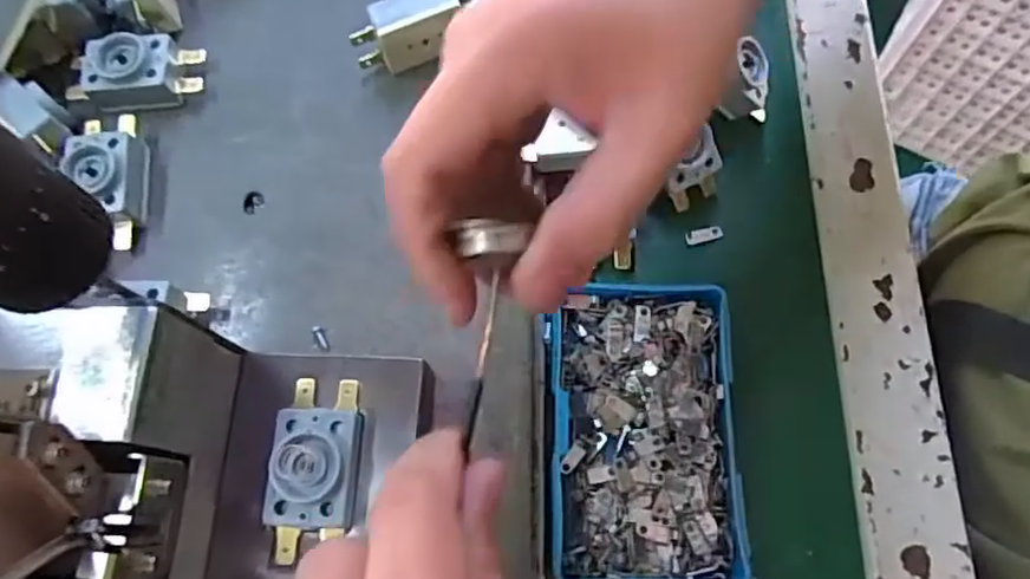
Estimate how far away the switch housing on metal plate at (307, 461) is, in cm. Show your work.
Opposite edges: (312, 378), (290, 567)
Actual size ≈ 6.4 cm
Size in the image = √((312 - 290)² + (567 - 378)²) = 190 px
Focal length ≈ 710 px
Depth = focal length × actual size / size in the image = 710 × 6.4 / 190 = 23.9 cm
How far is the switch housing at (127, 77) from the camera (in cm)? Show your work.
Opposite edges: (67, 89), (204, 89)
Actual size ≈ 6.1 cm
Size in the image = 204 - 67 = 137 px
Depth = focal length × actual size / size in the image = 710 × 6.1 / 137 = 31.6 cm
